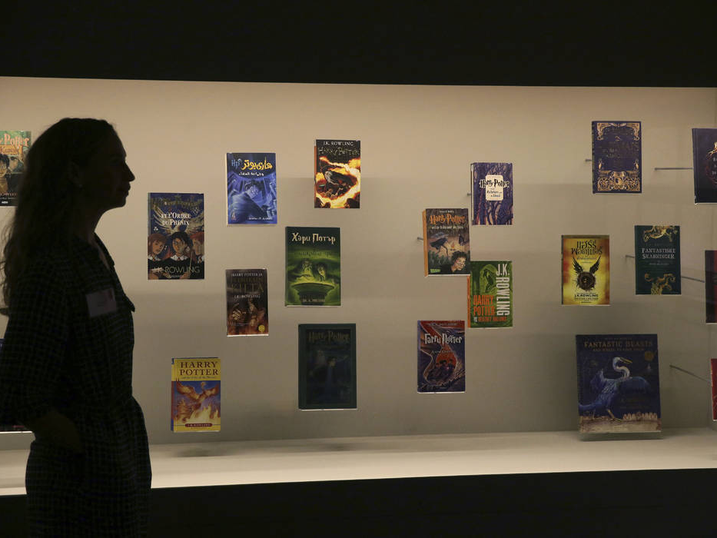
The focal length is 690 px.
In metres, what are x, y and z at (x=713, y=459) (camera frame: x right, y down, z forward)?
(1.44, 0.78, 2.78)

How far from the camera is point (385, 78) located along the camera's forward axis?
2647 mm

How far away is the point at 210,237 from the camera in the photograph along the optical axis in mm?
2882

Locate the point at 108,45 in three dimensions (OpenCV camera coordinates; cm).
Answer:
(-90, -81, 252)

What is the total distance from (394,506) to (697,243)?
5.74 ft

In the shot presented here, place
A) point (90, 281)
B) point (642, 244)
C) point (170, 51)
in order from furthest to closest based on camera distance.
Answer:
point (642, 244) → point (170, 51) → point (90, 281)

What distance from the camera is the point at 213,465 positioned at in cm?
274

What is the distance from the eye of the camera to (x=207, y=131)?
2921 millimetres

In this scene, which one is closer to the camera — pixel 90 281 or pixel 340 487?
pixel 90 281

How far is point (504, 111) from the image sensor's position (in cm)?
307

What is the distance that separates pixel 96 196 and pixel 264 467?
1.49 metres

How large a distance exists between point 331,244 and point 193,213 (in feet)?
1.90

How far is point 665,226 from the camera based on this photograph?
9.92 ft

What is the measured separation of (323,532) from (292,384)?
0.65 meters

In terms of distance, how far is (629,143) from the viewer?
9.75ft

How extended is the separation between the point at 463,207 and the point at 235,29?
1187mm

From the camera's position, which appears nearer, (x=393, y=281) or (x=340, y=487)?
(x=340, y=487)

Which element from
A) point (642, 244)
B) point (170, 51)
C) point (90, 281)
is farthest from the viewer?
point (642, 244)

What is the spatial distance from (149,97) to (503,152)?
5.01ft

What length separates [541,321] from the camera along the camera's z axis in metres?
3.14

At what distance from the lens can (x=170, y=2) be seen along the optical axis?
8.36 ft

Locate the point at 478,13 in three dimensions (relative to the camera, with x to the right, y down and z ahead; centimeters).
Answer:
(46, -99, 266)
